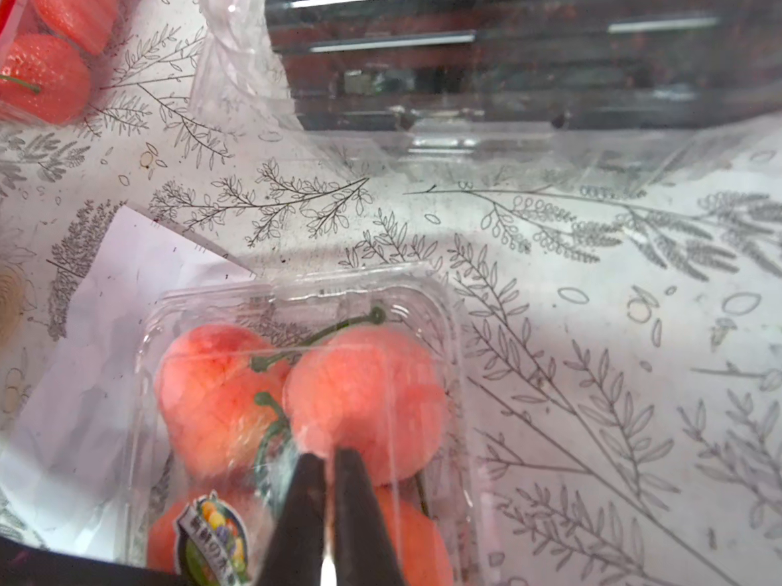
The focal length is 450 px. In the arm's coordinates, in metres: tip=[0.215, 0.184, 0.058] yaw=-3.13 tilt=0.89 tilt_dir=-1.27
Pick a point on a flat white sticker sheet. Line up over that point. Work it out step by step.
Flat white sticker sheet: pixel (111, 320)
Where the gripper would land: (328, 481)
Error right in the picture: about -0.112 m
Error up in the picture: about 0.046 m
Picture right, in the arm's axes = (cos(yaw), sin(yaw)) = (cos(-3.13), sin(-3.13)) = (-1.000, -0.012)
Picture up, in the arm's axes = (-sin(yaw), cos(yaw)) = (0.012, -1.000)
Move = error right * picture right + error up * picture up = -0.112 * (-1.000, -0.012) + 0.046 * (0.012, -1.000) = (0.113, -0.045) m
Goal = tip + move = (0.215, 0.184) + (0.113, -0.045) = (0.328, 0.139) m
Distance to move = sqrt(0.113^2 + (-0.045)^2) = 0.122 m
Lined up before the move (within 0.02 m)? 0.122 >= 0.02, so no
